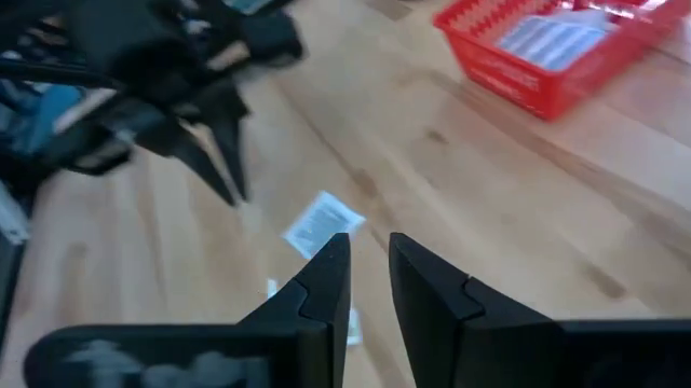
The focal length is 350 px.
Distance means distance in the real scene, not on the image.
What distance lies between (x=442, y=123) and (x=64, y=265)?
419 mm

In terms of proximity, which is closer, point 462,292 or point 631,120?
point 462,292

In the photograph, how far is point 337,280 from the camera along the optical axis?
74 millimetres

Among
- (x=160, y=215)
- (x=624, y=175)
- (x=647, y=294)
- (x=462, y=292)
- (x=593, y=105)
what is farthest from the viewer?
(x=160, y=215)

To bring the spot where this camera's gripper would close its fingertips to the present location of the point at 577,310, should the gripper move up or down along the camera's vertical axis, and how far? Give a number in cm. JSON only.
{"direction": "down", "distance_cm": 4.2}

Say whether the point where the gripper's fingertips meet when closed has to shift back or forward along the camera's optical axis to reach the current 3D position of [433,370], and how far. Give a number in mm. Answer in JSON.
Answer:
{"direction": "back", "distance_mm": 32}

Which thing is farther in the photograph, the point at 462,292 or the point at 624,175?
the point at 624,175

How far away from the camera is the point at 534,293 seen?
190mm

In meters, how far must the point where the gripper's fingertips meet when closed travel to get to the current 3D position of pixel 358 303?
0.128

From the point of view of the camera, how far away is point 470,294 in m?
0.070

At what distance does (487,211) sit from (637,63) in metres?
0.150

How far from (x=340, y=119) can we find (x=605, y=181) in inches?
8.27

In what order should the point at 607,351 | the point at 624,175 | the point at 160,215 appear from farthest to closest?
the point at 160,215, the point at 624,175, the point at 607,351

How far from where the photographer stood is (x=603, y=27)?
252 mm

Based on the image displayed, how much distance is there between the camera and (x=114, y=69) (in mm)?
196

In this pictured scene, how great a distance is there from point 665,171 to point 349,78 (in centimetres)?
26.2

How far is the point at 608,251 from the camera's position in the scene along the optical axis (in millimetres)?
186

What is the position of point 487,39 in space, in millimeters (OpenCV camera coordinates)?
(119, -127, 288)

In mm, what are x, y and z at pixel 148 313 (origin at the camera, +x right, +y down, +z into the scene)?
(-164, 102, 295)

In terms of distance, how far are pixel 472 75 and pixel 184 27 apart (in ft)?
0.704

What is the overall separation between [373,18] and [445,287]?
0.398 m

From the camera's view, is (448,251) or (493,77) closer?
(448,251)

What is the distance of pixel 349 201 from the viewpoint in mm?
275

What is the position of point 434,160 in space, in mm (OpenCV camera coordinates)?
(69, -25, 264)

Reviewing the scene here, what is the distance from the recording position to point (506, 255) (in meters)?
0.206

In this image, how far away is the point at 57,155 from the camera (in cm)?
22.2

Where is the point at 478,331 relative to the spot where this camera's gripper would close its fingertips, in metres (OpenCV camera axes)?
(0.012, 0.004, -0.051)
